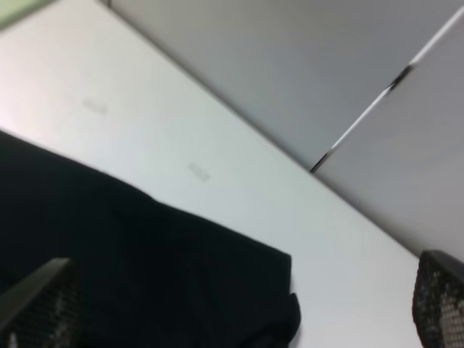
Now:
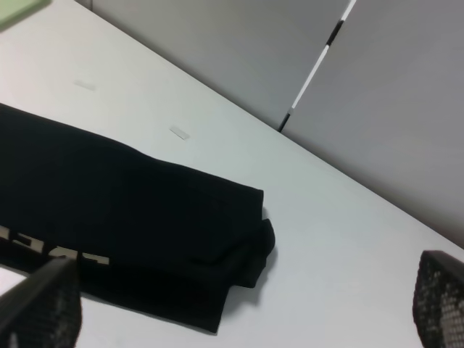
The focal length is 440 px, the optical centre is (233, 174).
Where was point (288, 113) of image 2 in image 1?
[327, 153]
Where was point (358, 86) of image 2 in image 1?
[417, 141]
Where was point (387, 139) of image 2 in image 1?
[442, 201]
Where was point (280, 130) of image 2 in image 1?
[313, 171]
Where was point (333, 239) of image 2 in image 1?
[368, 311]
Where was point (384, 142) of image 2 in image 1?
[438, 203]
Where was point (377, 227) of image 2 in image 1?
hidden
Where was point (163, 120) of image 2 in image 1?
[181, 154]
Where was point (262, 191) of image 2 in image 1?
[289, 256]
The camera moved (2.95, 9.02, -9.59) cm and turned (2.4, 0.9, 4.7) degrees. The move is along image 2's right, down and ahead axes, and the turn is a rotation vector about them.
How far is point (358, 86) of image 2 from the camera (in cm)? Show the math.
Match in image 1: (417, 141)
Lens distortion: small
Without the rotation = (417, 141) rotated by (-2.4, -0.9, -4.7) degrees = (406, 145)
Shift in y = 145 - 86 = 59 px
Pixels from centre = 145 - 174 = -29 px
Depth = (focal length · move down - pixels from centre · move ahead) / shift = (440 · 9.02 - (-29) · (-9.59)) / 59 = (3968.8 - 278.11) / 59 = 3690.69 / 59 = 62.6 cm
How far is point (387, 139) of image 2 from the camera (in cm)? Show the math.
Match in image 1: (442, 201)
Lens distortion: small
Without the rotation = (442, 201) rotated by (-2.4, -0.9, -4.7) degrees = (436, 202)
Shift in y = 202 - 139 = 63 px
Pixels from centre = 202 - 174 = 28 px
Depth = (focal length · move down - pixels from centre · move ahead) / shift = (440 · 9.02 - 28 · (-9.59)) / 63 = (3968.8 - (-268.52)) / 63 = 4237.32 / 63 = 67.3 cm
